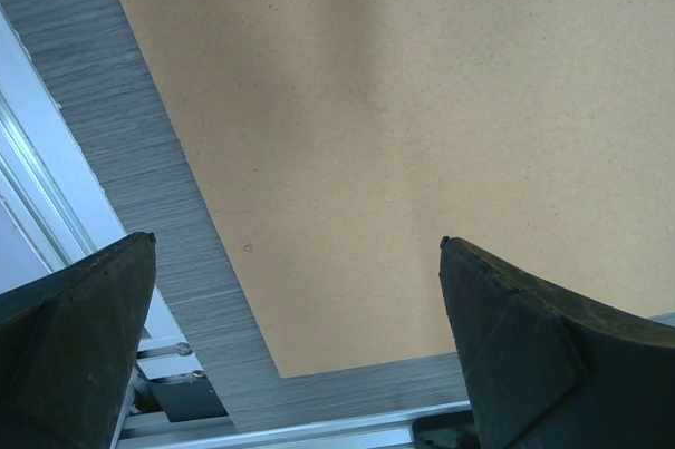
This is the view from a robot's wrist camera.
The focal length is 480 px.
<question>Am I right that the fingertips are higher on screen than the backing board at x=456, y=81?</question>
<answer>no</answer>
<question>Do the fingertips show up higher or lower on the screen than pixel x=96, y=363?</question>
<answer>higher</answer>
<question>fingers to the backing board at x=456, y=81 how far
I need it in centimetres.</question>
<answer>10.1 cm</answer>
